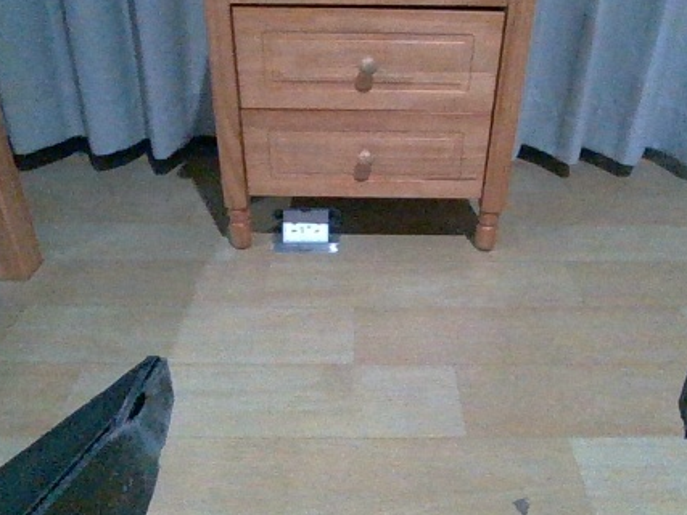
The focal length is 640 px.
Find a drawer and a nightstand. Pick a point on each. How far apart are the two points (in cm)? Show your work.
Drawer: at (304, 57), depth ≈ 89.9 cm
Nightstand: at (372, 32), depth ≈ 88.6 cm
Offset in the image plane ≈ 9.9 cm
Depth offset = 89.9 - 88.6 = 1.3 cm
Total distance = √(offset in the image plane² + depth offset²) = √(9.9² + 1.3²) = 10.0 cm
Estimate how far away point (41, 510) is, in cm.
6.9
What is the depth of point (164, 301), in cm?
99.0
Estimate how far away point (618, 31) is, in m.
1.17
